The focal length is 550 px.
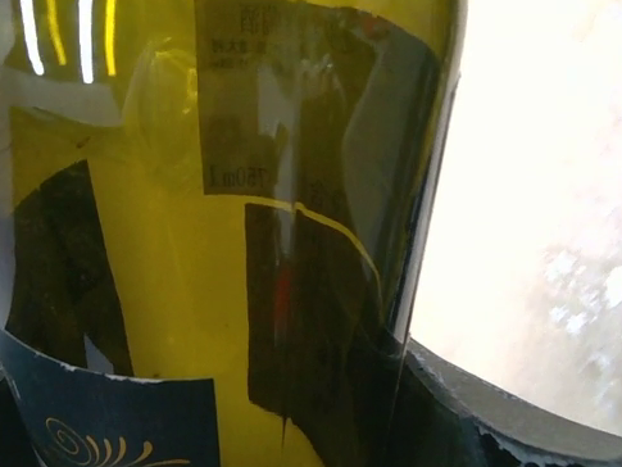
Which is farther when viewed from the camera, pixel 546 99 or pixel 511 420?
pixel 546 99

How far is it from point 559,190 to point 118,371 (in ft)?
0.782

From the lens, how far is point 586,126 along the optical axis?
0.855 feet

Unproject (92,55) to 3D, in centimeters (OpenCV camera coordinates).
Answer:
(-2.5, -2.0, 6.0)

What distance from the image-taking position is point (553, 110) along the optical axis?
264 mm

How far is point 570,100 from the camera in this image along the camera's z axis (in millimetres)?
263

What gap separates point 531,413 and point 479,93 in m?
0.213

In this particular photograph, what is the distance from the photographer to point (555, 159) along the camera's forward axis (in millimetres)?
262

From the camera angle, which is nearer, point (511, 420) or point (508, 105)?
point (511, 420)

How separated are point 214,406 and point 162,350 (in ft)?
0.034

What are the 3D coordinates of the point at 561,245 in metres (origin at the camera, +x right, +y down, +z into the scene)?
(0.110, 0.005, 0.258)

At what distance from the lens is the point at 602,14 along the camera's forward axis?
0.864 feet

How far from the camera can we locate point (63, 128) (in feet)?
0.201

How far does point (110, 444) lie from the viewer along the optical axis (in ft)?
0.235

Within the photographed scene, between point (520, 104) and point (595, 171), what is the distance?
44 mm

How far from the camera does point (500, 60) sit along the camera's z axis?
0.272 metres

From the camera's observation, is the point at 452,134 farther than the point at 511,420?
Yes

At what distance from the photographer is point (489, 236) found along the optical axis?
10.48 inches

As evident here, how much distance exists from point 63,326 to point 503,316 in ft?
0.752

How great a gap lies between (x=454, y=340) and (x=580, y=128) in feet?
0.363

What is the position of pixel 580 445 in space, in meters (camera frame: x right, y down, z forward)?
(0.032, 0.025, 0.069)
